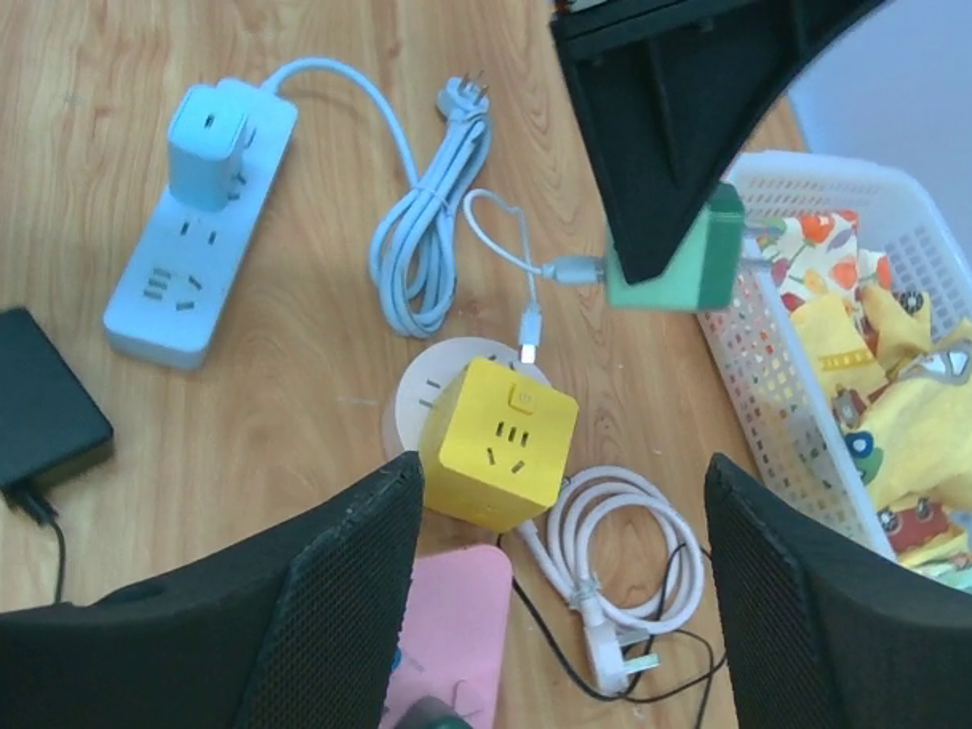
To find the yellow plastic cube socket @ [494, 443] in the image after spotting the plug @ [208, 131], should I look right or left?
=> right
Treated as a south-up map, would the yellow plastic cube socket @ [494, 443] lie to the south of the plug @ [208, 131]?
=> no
To stop the yellow plastic cube socket @ [494, 443] from being pushed sideways into the plug @ [208, 131], which side of the yellow plastic cube socket @ [494, 443] should a stopper go on, left or right, as the camera sees it?
=> left
